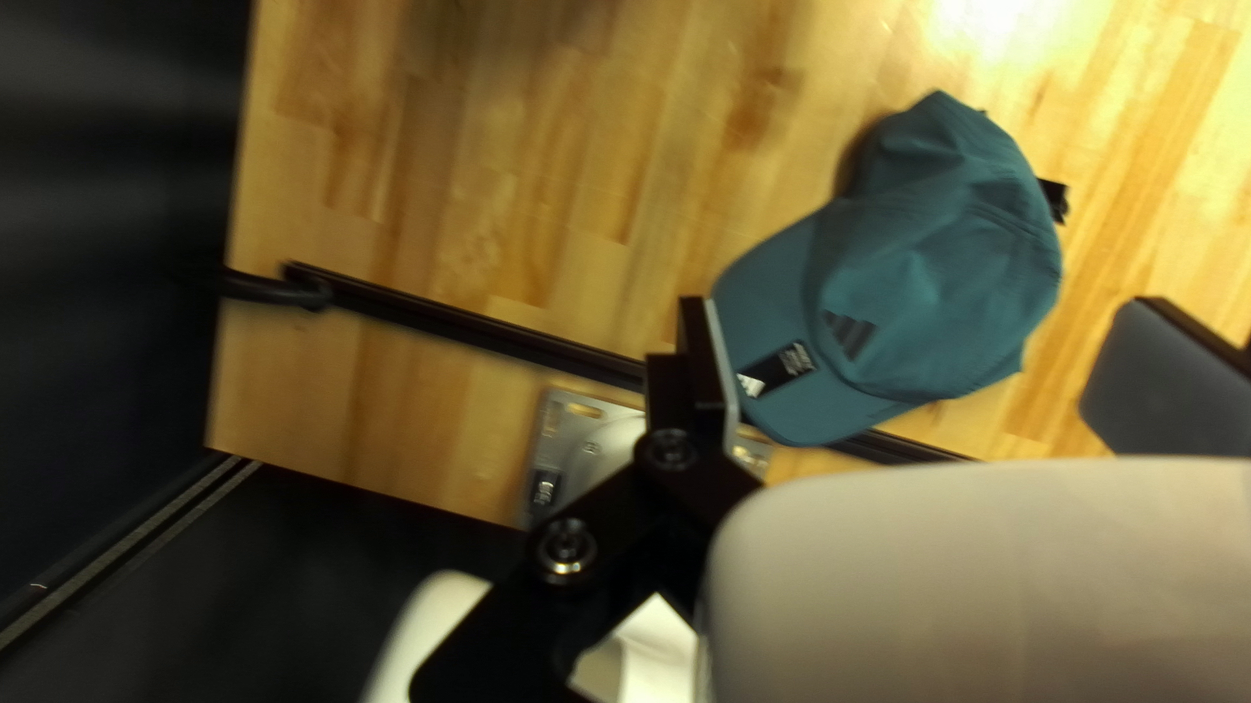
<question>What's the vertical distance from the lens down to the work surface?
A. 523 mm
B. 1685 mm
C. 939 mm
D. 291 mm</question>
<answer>A.</answer>
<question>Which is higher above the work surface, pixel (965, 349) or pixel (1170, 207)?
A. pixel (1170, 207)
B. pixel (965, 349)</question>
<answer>B.</answer>
